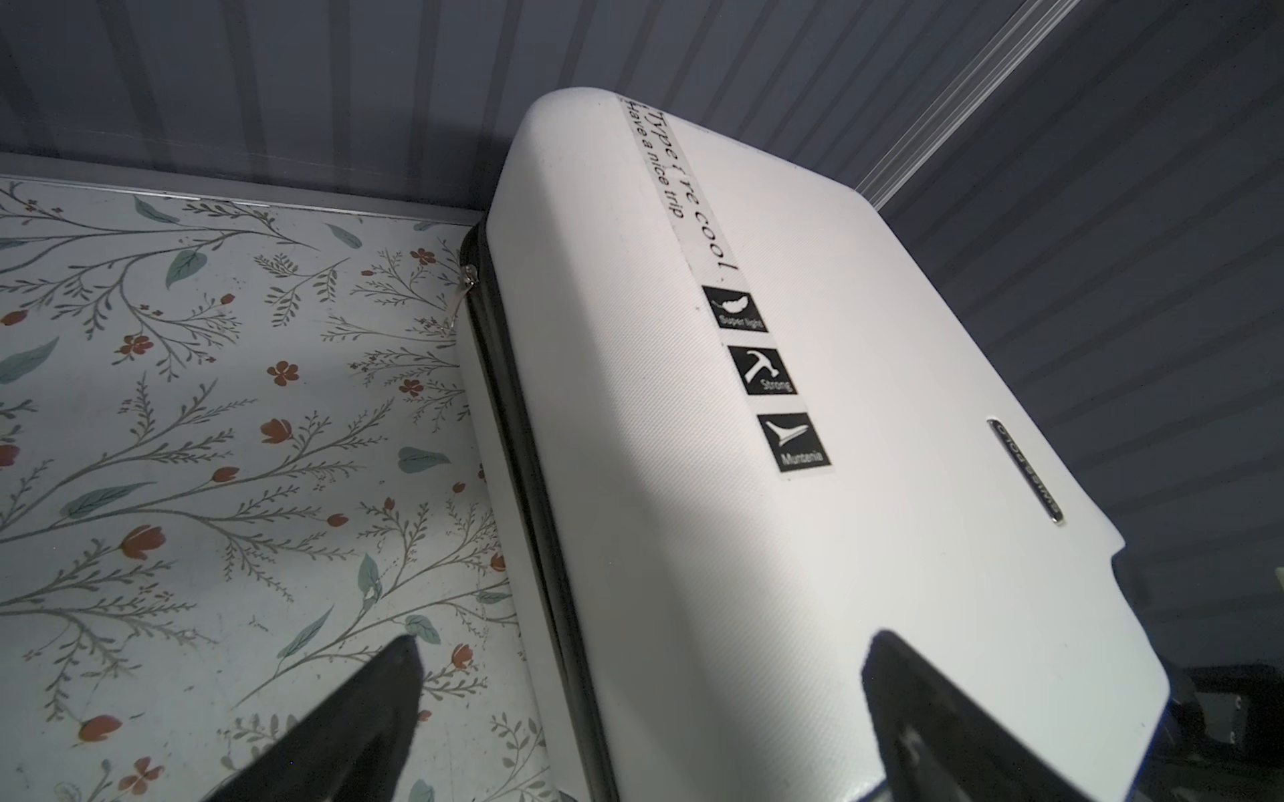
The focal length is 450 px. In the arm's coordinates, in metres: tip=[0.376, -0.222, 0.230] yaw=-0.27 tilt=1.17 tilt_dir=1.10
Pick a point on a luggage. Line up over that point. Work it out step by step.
Luggage: pixel (778, 477)
Spot straight below the gripper: (465, 734)
Offset right in the image ≈ 0.051 m
Offset up in the image ≈ 0.055 m
Image right, in the arm's axes = (cos(yaw), sin(yaw)) = (cos(-0.27), sin(-0.27)) = (0.964, -0.267)
Image up, in the arm's axes = (-sin(yaw), cos(yaw)) = (0.267, 0.964)
Move = offset right × image right + offset up × image up = 0.051 × (0.964, -0.267) + 0.055 × (0.267, 0.964) = (0.064, 0.039) m
New position = tip + move = (0.376, -0.222) + (0.064, 0.039) = (0.440, -0.183) m
Distance to move = √(0.064² + 0.039²) = 0.075 m
Lined up already (within 0.02 m)? 0.075 ≥ 0.02, so no
